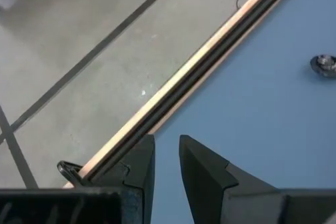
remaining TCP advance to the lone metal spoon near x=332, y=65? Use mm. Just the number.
214
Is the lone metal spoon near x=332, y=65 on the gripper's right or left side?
right
